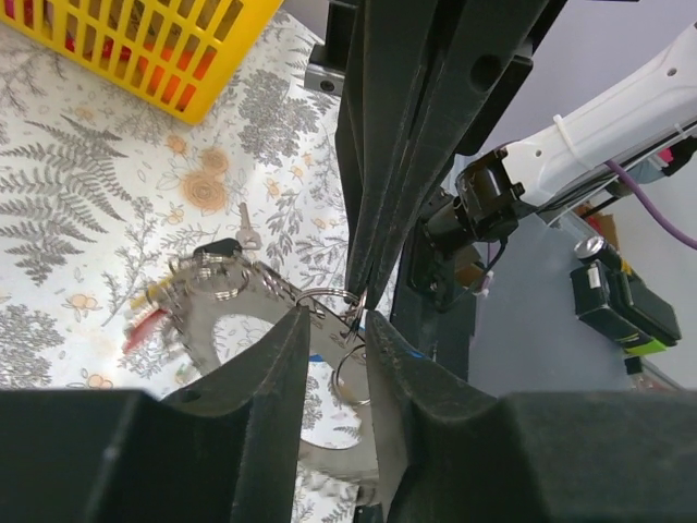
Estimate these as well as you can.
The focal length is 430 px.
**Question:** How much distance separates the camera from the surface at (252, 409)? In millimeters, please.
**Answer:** 63 mm

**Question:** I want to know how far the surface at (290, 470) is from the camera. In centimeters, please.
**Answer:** 10.2 cm

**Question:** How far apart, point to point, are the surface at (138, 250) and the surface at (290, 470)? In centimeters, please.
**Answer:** 30.1 cm

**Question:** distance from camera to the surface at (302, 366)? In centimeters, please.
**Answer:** 12.5 cm

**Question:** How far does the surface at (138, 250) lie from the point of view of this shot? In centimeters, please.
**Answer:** 35.2 cm

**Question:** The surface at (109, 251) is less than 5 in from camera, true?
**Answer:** No

